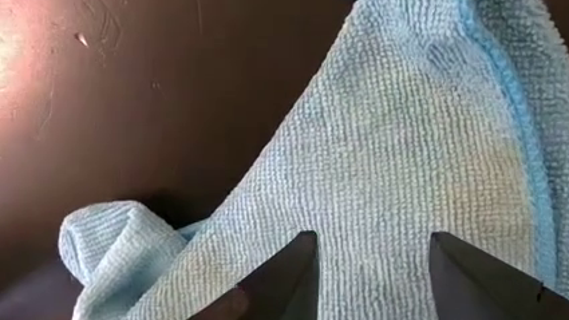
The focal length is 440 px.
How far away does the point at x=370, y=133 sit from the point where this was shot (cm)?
12.3
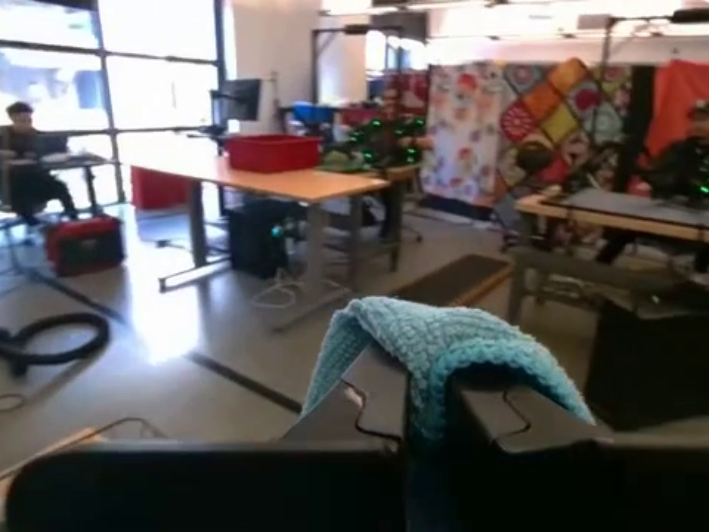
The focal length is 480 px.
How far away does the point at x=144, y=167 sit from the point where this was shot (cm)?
362.7
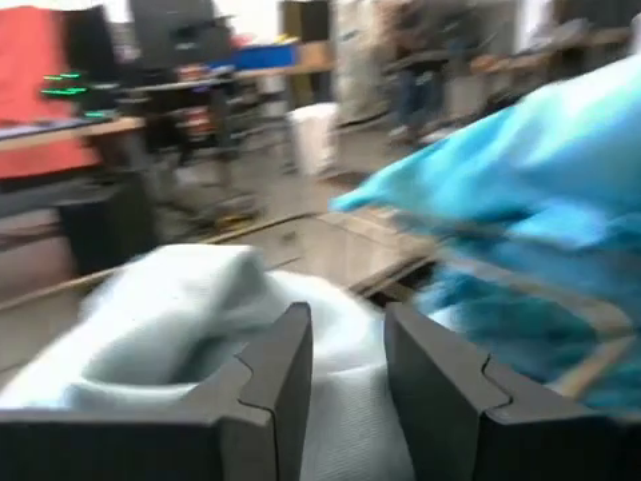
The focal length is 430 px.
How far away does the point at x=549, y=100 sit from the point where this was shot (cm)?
28.3
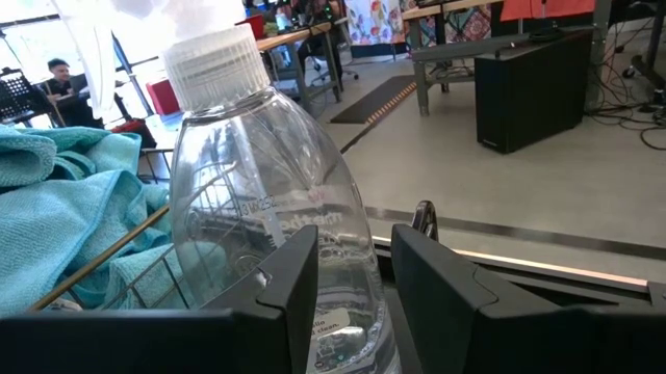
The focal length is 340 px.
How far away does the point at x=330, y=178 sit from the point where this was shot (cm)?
14.2
